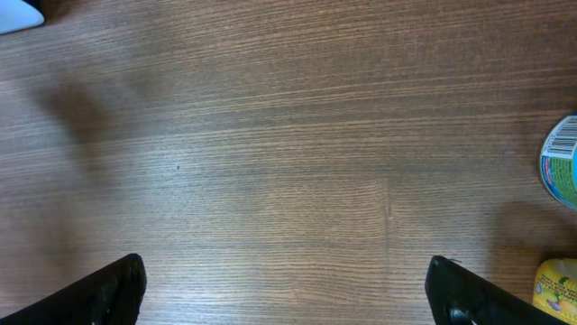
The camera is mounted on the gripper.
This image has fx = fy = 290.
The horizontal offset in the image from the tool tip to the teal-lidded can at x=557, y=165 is 174 mm to the right.
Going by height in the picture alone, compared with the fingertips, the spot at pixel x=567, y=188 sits higher.
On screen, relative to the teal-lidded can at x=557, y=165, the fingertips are lower.
